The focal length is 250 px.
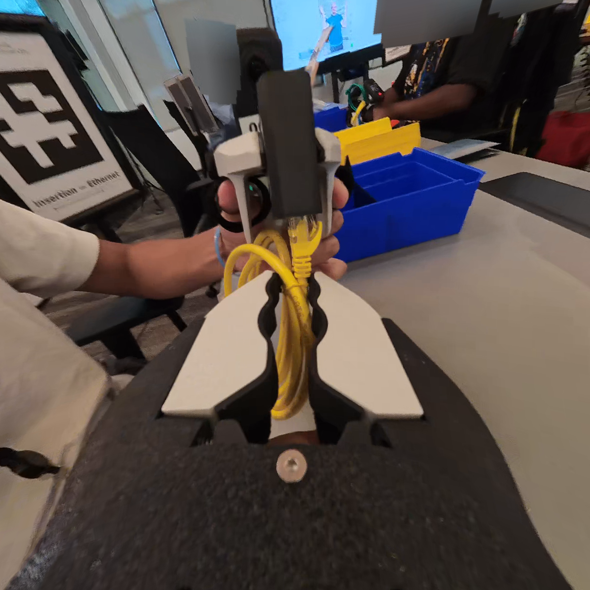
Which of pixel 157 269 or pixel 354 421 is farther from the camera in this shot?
pixel 157 269

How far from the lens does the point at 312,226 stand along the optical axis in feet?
0.406

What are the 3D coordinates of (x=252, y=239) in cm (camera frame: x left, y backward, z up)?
(2.7, -15.8, 3.6)

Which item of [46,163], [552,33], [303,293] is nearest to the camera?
[303,293]

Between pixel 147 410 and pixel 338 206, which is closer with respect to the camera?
pixel 147 410

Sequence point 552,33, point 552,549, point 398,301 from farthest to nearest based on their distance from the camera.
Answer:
point 552,33, point 398,301, point 552,549

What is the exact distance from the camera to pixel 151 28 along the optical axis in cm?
347.8

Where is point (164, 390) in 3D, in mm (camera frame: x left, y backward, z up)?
(35, -67, -26)

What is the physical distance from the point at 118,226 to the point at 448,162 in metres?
3.889

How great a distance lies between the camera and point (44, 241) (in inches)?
12.47

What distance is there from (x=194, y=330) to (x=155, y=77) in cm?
539.8

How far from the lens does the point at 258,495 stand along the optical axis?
4.5 centimetres

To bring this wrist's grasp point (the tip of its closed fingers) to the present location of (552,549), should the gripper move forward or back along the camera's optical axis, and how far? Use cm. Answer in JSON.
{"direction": "forward", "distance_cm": 2.2}

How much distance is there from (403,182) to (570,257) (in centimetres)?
32.3

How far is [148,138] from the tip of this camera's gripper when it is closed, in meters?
1.384

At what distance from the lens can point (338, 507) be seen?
0.044 metres

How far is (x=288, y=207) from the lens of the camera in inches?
4.05

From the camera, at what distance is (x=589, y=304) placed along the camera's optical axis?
28.6 cm

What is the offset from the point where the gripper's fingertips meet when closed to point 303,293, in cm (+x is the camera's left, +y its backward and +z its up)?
(-0.4, 1.9, -1.0)

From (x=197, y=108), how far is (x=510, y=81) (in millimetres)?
1624

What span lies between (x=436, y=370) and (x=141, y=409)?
0.270 feet

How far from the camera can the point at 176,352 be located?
0.257 feet

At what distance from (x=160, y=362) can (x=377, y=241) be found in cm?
41.0

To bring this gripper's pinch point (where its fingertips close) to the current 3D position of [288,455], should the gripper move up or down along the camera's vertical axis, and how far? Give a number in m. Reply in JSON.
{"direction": "down", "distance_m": 0.044}

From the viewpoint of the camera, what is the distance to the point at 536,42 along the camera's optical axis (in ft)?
2.992

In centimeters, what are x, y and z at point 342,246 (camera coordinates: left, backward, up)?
(-8.1, -42.2, 8.2)

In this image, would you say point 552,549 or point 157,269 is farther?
point 157,269
